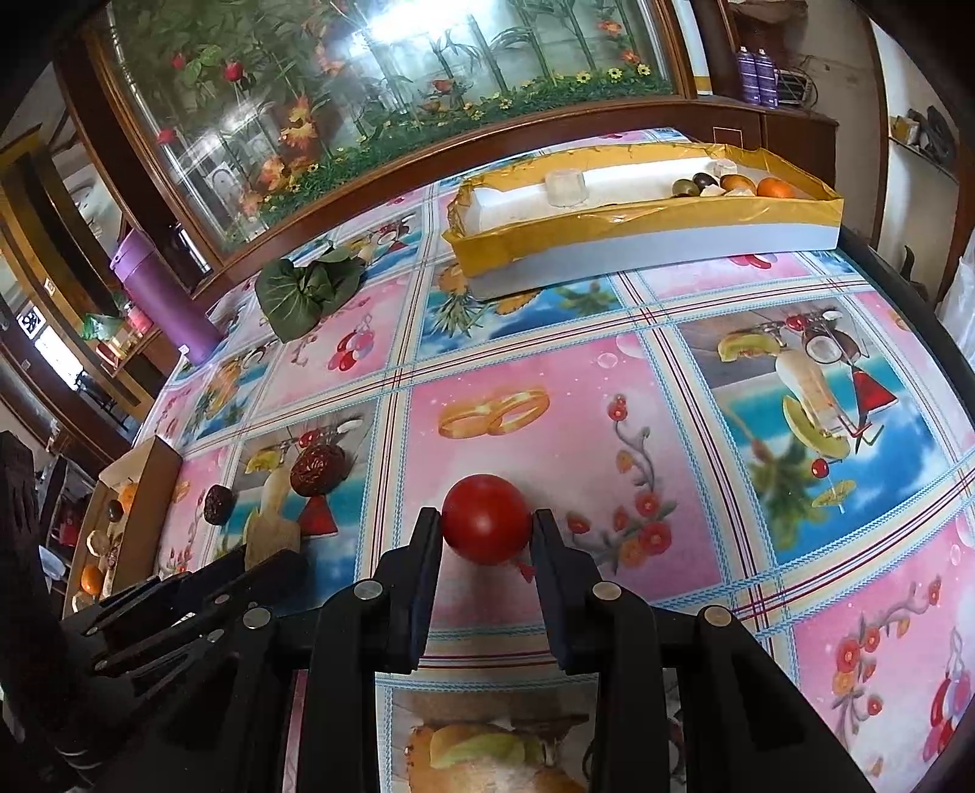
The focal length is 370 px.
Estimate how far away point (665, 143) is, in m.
0.269
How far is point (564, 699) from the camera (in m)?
0.095
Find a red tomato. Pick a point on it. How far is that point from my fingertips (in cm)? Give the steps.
Where the fingertips would meet: pixel (485, 524), depth: about 12.9 cm
Red tomato: pixel (485, 518), depth: about 11.2 cm
Ahead = object depth - fingertip depth = 11.2 - 12.9 = -1.7 cm
Right of the fingertips: about 0.0 cm
Down from the fingertips: about -0.7 cm
Distance = sqrt(ahead^2 + right^2 + down^2) = sqrt((-1.7)^2 + 0.0^2 + (-0.7)^2) = 1.8 cm
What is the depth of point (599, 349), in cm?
17.8
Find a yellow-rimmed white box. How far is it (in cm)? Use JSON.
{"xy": [509, 240], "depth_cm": 19.1}
